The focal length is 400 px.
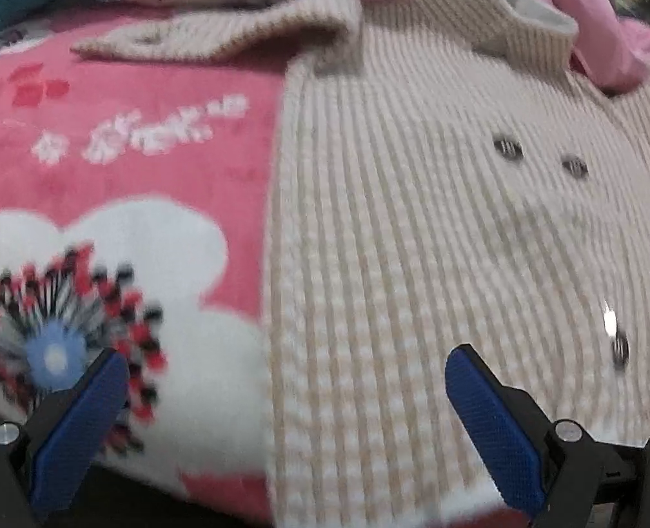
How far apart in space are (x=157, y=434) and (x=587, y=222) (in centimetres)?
31.2

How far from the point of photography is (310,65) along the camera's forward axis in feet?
1.076

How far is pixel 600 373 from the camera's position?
0.165 m

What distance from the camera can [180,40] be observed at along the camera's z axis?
35.0 cm

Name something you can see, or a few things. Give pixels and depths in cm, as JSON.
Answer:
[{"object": "pink flowered blanket", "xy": [80, 166], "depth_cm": 24.6}, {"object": "beige-and-white checked coat", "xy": [466, 245], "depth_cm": 23.0}]

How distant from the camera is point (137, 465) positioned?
19.0 centimetres

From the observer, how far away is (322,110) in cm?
29.5

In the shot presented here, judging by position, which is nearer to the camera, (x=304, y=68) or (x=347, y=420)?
(x=347, y=420)

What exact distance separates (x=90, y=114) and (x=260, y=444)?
0.300 m

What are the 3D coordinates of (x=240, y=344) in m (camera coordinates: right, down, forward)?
(-0.042, 0.040, 0.192)

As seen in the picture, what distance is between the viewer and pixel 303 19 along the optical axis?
0.308 metres

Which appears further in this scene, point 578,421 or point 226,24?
point 226,24

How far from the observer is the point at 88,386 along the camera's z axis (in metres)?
0.082

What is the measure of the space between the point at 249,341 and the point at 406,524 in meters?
0.120

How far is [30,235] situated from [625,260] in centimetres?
42.2

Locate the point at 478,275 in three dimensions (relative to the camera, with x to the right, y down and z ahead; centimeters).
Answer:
(8.9, 0.7, 21.8)

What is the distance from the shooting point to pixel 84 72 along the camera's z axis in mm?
332

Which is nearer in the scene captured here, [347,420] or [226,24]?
[347,420]
